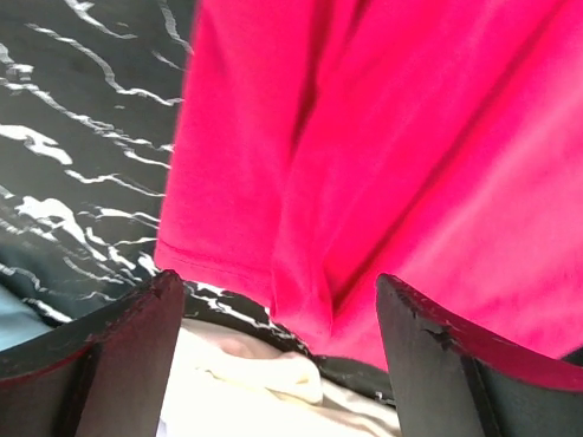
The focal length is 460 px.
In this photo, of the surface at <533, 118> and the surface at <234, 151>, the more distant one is the surface at <234, 151>.
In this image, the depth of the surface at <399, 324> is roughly 121mm.
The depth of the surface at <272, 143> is 178mm.
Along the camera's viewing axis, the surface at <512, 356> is 81mm out.
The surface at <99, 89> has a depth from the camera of 191mm.
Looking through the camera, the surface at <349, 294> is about 219mm away.
